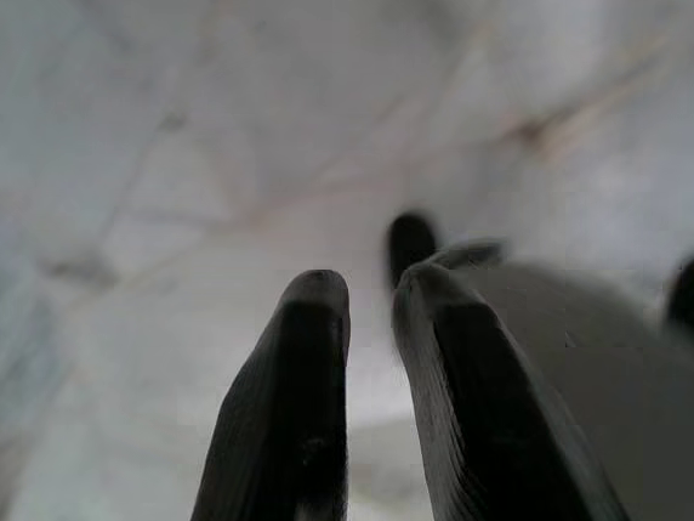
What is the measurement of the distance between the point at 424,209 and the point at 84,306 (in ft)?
1.957

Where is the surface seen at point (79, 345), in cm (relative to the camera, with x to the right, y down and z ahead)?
(-46.3, 14.7, 84.1)

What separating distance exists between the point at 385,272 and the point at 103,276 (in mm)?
479

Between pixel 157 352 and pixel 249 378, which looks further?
pixel 157 352

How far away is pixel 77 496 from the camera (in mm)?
861

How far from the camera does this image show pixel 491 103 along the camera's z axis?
2.175ft

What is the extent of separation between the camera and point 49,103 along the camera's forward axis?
82.5 centimetres

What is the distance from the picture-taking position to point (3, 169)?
0.825 metres

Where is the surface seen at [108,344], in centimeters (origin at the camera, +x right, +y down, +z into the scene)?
(-40.7, 14.3, 83.3)

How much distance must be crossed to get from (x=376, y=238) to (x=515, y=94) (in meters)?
0.269

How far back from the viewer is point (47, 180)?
0.822m

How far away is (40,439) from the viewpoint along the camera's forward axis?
0.863 m

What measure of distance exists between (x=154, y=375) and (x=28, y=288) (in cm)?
27.0

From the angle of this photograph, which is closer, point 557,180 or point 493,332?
point 493,332

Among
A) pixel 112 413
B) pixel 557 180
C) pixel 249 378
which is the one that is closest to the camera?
pixel 249 378

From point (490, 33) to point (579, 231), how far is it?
0.959ft

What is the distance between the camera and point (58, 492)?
0.865 metres

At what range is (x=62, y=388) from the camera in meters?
0.852

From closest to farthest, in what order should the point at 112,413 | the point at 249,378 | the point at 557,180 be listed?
the point at 249,378, the point at 557,180, the point at 112,413

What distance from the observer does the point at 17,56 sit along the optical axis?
82.5 centimetres

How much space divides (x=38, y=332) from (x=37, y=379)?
0.283 feet

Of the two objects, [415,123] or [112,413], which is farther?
[112,413]

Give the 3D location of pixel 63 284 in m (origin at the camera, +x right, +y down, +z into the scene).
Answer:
(-0.485, 0.042, 0.830)
